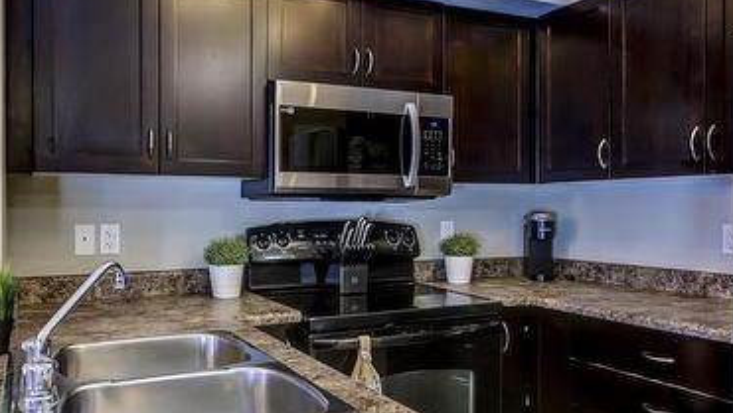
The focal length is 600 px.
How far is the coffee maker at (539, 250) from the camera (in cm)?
315.8
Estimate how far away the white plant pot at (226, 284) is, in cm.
248.4
